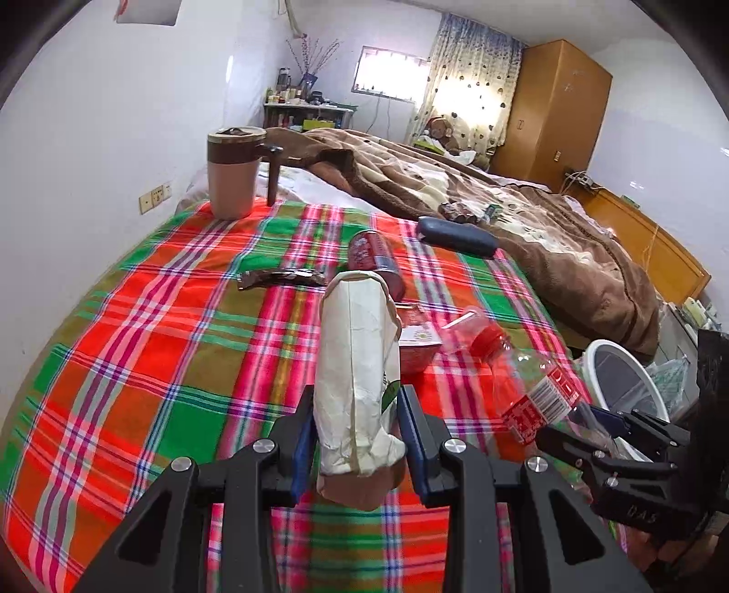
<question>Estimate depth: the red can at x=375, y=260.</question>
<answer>It's 10.0 in away.</answer>
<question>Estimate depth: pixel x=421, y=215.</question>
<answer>It's 24.7 in away.</answer>
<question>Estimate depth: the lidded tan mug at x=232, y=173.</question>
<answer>It's 12.6 in away.</answer>
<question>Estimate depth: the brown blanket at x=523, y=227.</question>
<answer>It's 35.4 in away.</answer>
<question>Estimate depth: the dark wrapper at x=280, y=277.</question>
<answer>It's 10.7 in away.</answer>
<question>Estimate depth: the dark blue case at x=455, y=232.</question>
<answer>It's 16.4 in away.</answer>
